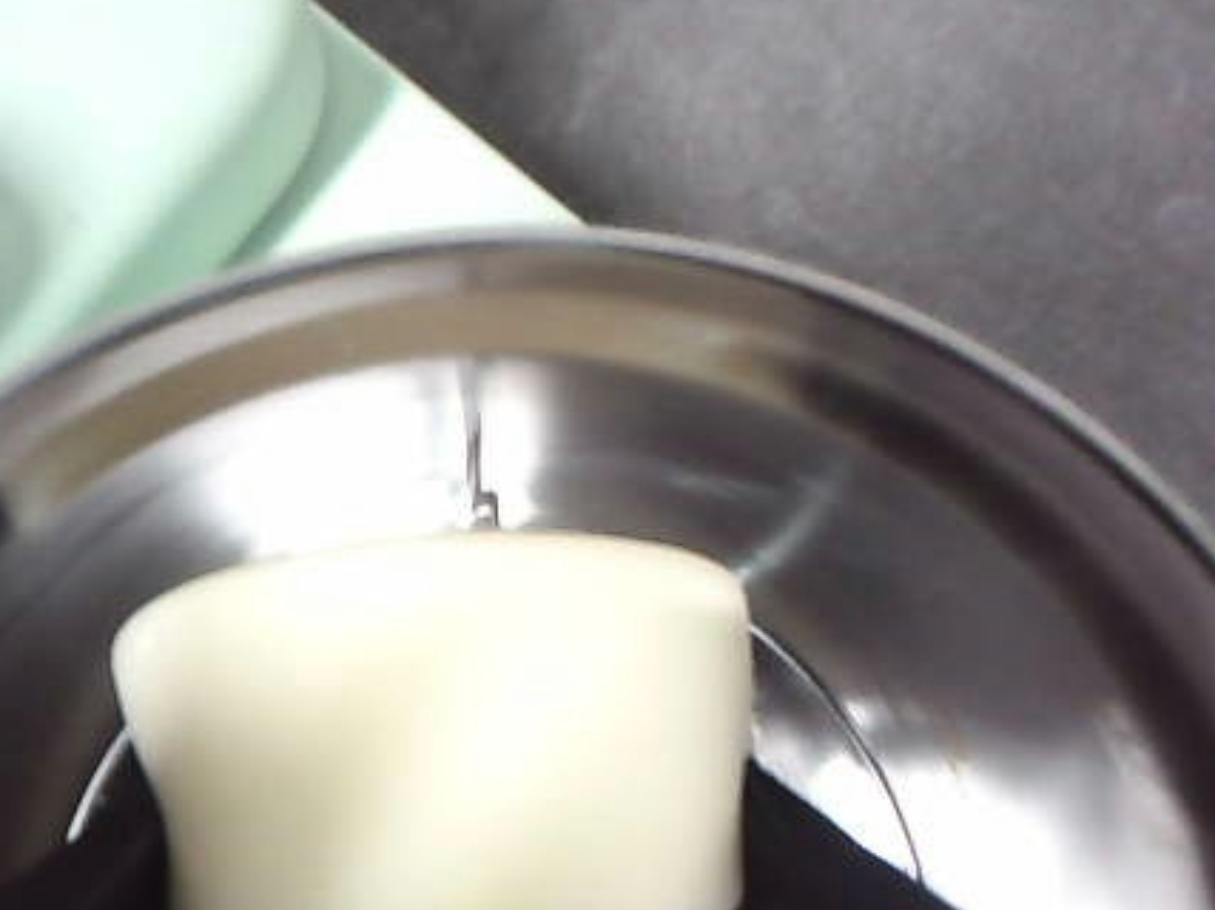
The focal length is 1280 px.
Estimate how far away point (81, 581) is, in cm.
12.4
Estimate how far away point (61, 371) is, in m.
0.101
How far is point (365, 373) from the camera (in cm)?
11.5
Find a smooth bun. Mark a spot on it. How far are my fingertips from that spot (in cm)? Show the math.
Where the fingertips would meet: at (465, 806), depth: about 12.3 cm
Smooth bun: at (439, 760), depth: about 10.1 cm
Ahead = object depth - fingertip depth = 10.1 - 12.3 = -2.2 cm
Right of the fingertips: about -0.2 cm
Down from the fingertips: about -0.9 cm
Straight-line distance = sqrt(ahead^2 + right^2 + down^2) = sqrt((-2.2)^2 + (-0.2)^2 + (-0.9)^2) = 2.4 cm
